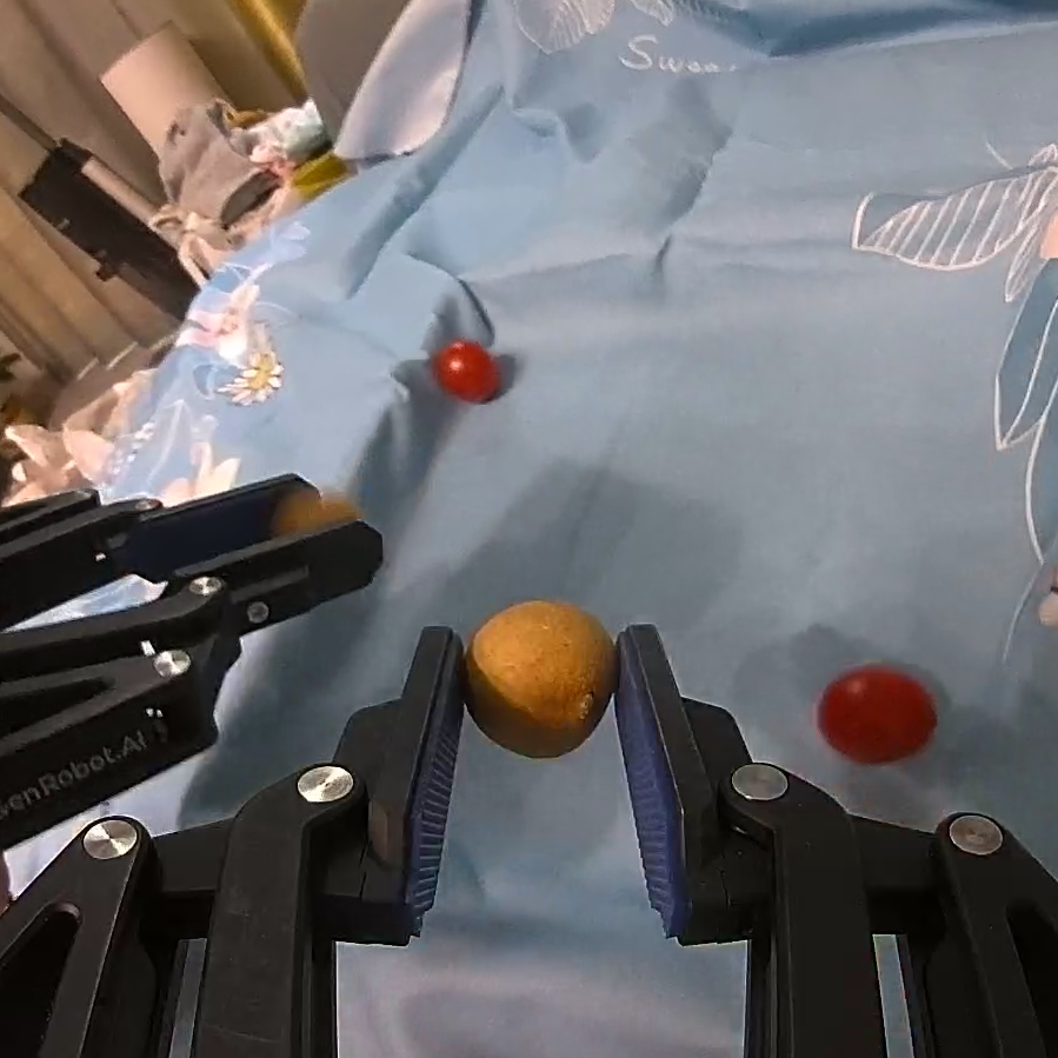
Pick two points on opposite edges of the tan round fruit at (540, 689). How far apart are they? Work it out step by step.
Real size ≈ 2.5 cm
Opposite edges: (540, 601), (540, 757)
Size in the image = 757 − 601 = 156 px
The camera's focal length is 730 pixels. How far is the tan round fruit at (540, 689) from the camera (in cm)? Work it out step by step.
Distance = focal length × real size ÷ size in the image = 730 × 2.5 ÷ 156 = 11.7 cm
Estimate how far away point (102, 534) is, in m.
0.165
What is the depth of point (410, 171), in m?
0.507
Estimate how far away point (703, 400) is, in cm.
27.5
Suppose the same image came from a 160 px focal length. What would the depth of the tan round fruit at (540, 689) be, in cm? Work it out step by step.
Distance = focal length × real size ÷ size in the image = 160 × 2.5 ÷ 156 = 2.6 cm
